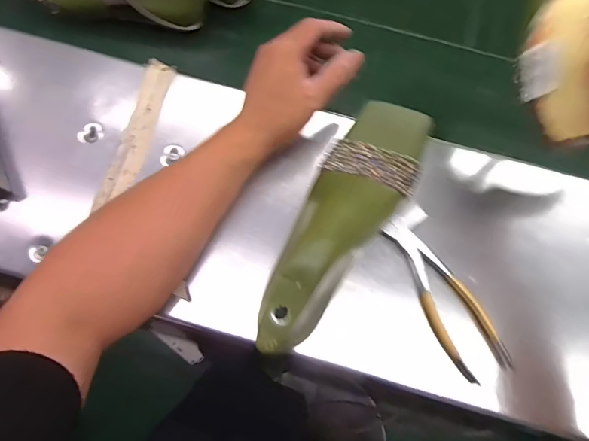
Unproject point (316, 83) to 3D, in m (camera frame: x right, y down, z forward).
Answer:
(0.020, -0.121, 0.380)

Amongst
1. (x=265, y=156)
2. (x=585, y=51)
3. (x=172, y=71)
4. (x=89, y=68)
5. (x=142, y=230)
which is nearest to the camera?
(x=585, y=51)

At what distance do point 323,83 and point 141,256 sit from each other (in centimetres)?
21.8

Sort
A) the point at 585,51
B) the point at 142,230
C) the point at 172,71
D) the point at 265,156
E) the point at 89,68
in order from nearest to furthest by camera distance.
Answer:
the point at 585,51 → the point at 142,230 → the point at 265,156 → the point at 172,71 → the point at 89,68

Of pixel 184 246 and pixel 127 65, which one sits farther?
pixel 127 65

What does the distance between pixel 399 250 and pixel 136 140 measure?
289 millimetres

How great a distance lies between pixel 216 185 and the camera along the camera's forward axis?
38.9 centimetres

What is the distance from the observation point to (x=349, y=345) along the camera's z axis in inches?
16.39

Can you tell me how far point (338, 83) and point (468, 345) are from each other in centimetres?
31.3

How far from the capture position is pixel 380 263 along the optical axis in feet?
1.370

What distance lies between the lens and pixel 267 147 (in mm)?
398

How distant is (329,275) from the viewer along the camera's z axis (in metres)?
0.327

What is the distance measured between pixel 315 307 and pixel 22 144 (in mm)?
382

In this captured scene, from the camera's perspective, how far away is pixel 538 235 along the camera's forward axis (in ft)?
1.445

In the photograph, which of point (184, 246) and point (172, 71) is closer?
point (184, 246)

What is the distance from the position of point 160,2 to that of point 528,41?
0.378 meters

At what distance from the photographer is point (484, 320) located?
407mm

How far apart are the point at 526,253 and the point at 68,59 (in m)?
0.562

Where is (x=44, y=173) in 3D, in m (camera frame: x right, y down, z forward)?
(-0.284, -0.053, 0.488)

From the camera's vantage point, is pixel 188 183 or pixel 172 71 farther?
pixel 172 71

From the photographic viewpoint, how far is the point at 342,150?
1.300ft

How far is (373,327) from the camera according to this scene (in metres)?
0.417

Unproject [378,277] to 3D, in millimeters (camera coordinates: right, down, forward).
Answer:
(82, 55, 418)
